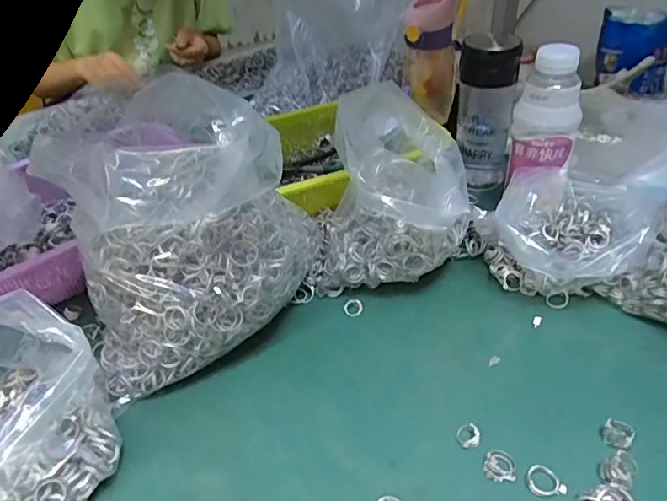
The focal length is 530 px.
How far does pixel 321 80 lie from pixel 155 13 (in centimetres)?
43.1

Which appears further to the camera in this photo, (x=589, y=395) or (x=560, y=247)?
(x=560, y=247)

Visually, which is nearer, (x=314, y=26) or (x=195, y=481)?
(x=195, y=481)

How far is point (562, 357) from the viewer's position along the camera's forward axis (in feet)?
1.565

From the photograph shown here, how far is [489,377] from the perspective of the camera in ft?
1.539

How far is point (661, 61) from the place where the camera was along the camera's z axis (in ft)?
6.846

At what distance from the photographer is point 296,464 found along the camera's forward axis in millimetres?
411

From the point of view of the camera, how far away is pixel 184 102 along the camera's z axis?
0.417 m

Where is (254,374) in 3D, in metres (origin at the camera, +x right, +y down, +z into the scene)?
(-0.072, 0.112, 0.486)

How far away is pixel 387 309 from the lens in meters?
0.535

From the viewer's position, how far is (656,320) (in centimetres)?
50.0

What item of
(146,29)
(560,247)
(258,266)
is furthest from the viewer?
(146,29)

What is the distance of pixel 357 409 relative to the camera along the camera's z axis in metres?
0.452

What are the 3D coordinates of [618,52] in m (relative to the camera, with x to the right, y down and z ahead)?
(1.126, -0.780, 2.110)

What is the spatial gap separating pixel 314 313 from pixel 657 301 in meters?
0.320

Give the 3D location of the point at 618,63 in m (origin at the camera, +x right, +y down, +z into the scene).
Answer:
(1.211, -0.792, 2.268)

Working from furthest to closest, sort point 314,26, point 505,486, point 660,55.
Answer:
point 660,55 > point 314,26 > point 505,486

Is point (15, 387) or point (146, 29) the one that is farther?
point (146, 29)

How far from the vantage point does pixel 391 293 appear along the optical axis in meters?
0.555

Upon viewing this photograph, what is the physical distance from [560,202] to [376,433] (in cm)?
31.0

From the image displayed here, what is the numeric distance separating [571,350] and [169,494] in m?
0.359

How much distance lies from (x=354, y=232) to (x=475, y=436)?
0.716 feet

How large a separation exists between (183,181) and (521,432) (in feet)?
1.075
